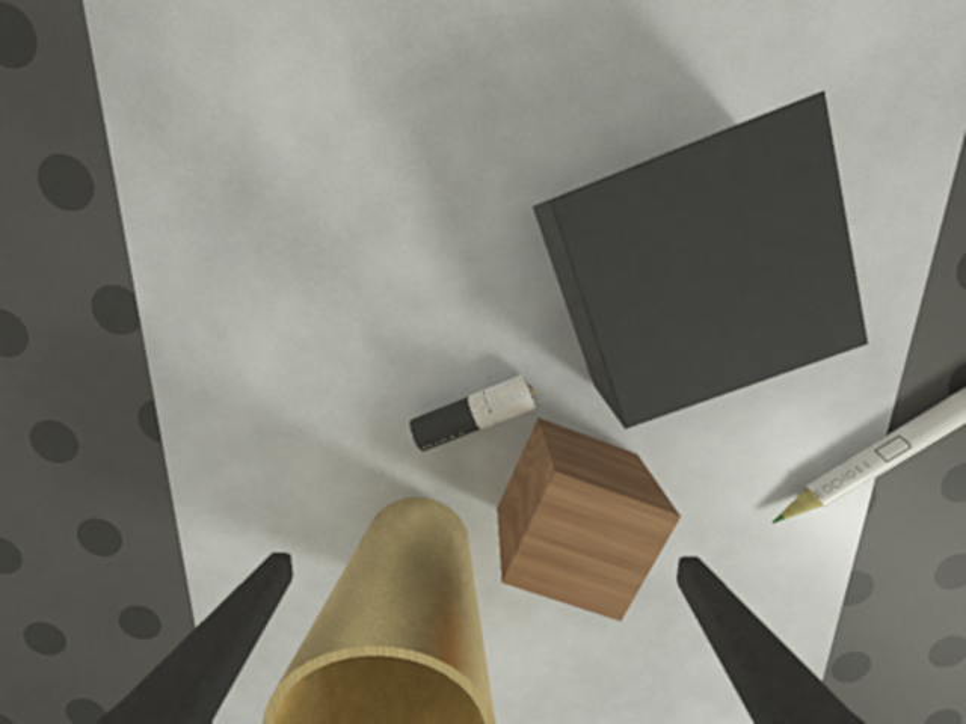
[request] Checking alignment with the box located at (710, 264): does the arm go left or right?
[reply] Right
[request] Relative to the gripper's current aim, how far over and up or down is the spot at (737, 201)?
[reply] Right by 7.2 centimetres, then up by 9.2 centimetres
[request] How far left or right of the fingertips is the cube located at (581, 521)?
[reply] Right by 3.3 centimetres
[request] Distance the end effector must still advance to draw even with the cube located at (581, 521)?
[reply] 3.8 centimetres
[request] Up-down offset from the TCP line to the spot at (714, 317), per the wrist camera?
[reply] Up by 5.9 centimetres
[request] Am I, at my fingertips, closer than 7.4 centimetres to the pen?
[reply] No
